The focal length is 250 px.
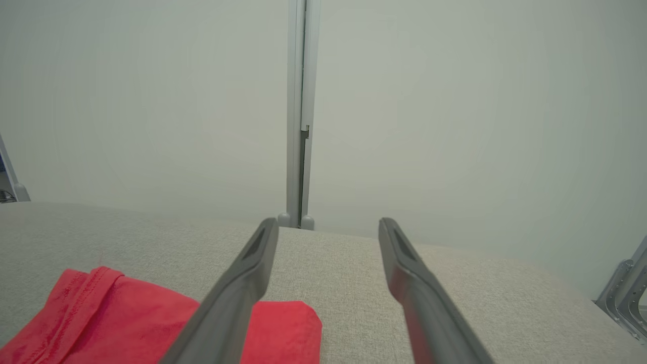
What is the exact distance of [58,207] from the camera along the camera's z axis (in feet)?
1.495

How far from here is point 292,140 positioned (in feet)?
2.219

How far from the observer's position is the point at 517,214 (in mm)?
666

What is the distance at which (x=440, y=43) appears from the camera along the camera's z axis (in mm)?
551

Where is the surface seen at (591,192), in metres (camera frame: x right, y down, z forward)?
(0.711, -0.027, 0.618)

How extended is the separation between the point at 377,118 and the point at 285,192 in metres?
0.323

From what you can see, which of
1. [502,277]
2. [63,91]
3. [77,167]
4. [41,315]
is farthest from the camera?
[77,167]

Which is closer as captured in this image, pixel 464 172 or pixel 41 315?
pixel 41 315

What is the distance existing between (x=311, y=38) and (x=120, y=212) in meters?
0.544

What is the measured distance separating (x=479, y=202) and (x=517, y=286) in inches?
15.60

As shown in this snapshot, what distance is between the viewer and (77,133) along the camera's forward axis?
74.1 cm

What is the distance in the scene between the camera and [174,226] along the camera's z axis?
40.1 cm

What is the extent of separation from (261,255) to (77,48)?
37.73 inches

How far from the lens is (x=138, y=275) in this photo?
276mm

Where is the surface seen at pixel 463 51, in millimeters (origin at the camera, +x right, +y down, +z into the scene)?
(323, -342, 551)

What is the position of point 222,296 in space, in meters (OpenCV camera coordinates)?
(-0.027, 0.026, 0.069)

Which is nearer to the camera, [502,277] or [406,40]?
[502,277]

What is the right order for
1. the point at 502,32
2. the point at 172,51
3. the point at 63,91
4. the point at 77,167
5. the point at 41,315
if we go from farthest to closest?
the point at 77,167 > the point at 63,91 > the point at 172,51 > the point at 502,32 > the point at 41,315

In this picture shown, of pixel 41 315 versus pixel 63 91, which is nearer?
pixel 41 315

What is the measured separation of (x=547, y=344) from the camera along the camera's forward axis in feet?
0.785

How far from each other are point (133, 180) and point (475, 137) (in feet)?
3.253

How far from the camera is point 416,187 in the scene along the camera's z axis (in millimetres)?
677

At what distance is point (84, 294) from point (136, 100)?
2.308 ft
